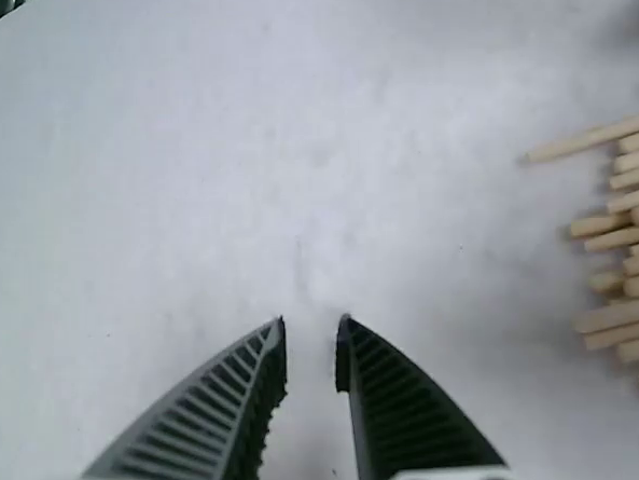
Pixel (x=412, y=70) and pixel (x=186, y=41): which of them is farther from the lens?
Pixel (x=186, y=41)
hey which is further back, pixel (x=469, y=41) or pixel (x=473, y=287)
Pixel (x=469, y=41)
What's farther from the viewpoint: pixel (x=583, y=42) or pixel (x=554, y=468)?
Pixel (x=583, y=42)
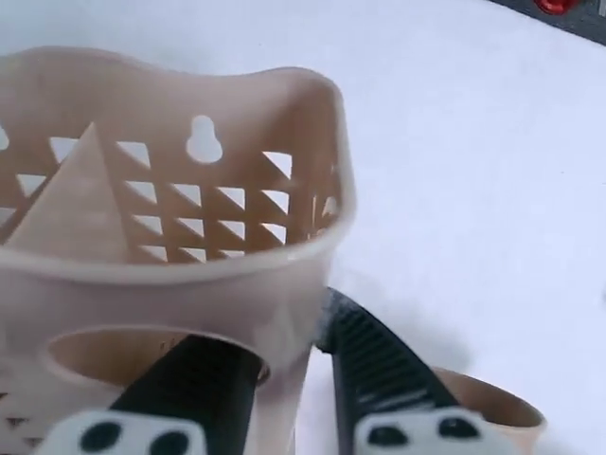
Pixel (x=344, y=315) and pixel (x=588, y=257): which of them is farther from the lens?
Pixel (x=588, y=257)
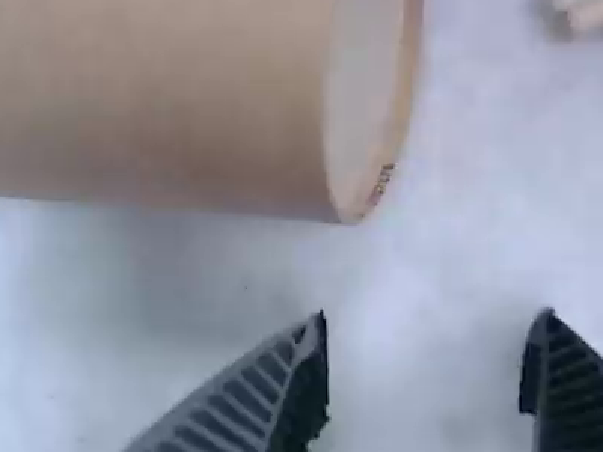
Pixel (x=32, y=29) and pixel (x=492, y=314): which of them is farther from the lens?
Pixel (x=492, y=314)
